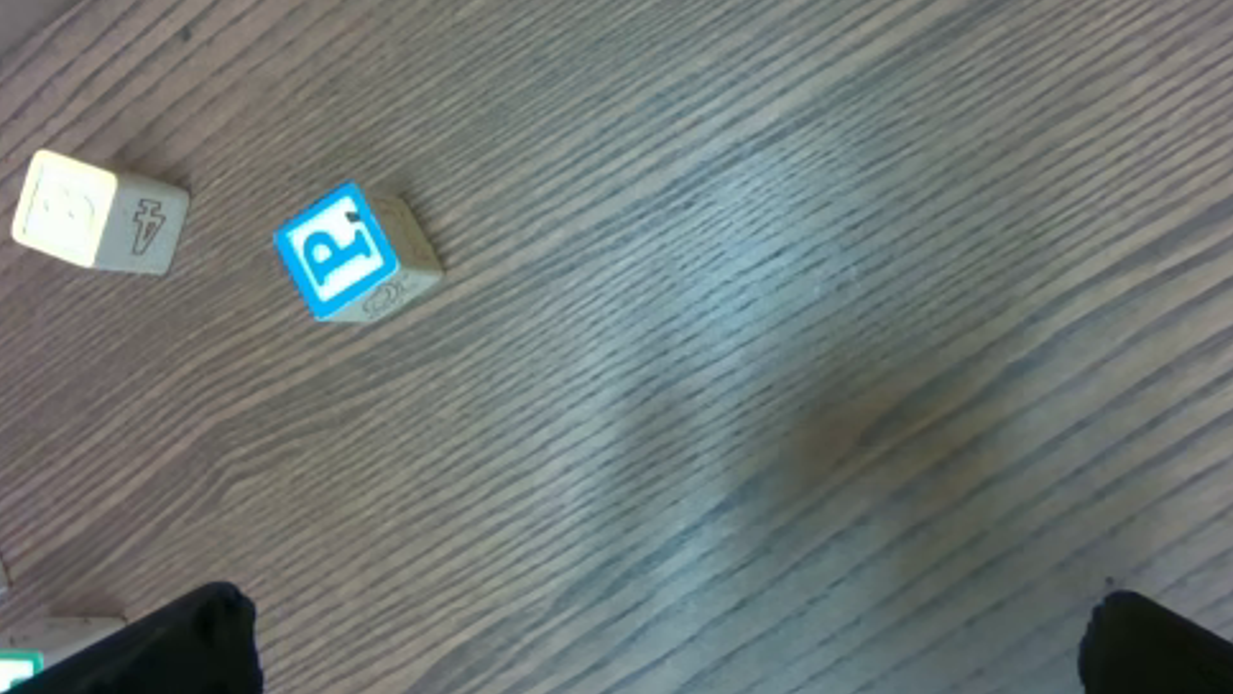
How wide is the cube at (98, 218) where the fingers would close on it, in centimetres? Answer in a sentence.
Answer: The cube at (98, 218) is approximately 3.0 centimetres in width.
